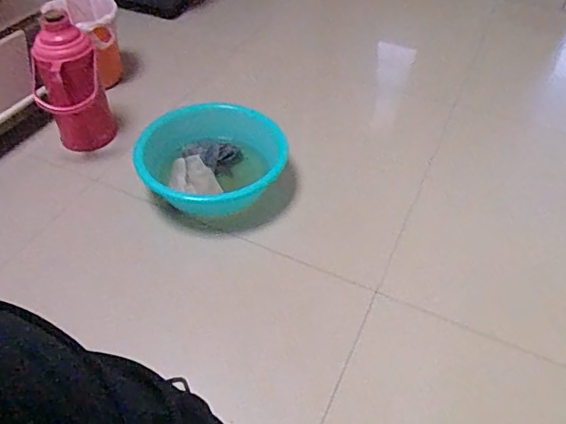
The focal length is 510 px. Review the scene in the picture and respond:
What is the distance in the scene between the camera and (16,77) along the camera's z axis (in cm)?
134.5

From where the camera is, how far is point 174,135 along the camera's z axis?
4.531 feet

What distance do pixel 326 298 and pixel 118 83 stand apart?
1.063 m

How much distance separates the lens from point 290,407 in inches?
40.28

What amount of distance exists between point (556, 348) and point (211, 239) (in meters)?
0.808

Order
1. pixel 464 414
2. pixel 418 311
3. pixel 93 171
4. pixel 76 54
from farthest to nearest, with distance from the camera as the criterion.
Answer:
pixel 93 171 → pixel 76 54 → pixel 418 311 → pixel 464 414

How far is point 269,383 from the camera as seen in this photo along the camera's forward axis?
1.061 meters

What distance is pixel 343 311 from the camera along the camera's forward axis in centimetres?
112.9

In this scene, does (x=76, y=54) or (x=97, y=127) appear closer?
(x=76, y=54)

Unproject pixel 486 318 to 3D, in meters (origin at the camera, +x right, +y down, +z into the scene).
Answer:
(0.451, 0.237, 1.167)

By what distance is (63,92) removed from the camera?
1.298 meters

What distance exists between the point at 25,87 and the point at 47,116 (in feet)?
0.361

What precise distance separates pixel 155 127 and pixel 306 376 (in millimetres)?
757

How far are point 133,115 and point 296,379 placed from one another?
3.684 ft

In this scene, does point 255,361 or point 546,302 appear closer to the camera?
point 255,361

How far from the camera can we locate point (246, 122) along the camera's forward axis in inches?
54.44

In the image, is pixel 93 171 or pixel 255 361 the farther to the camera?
pixel 93 171

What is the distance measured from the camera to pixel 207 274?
1255 mm

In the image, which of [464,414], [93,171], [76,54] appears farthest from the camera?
[93,171]

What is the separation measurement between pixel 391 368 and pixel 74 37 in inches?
42.98

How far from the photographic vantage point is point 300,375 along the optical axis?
1.064 meters

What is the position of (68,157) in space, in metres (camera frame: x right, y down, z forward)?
(-0.631, -0.160, 1.457)

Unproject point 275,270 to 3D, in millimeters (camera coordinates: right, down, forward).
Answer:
(-18, 138, 1199)
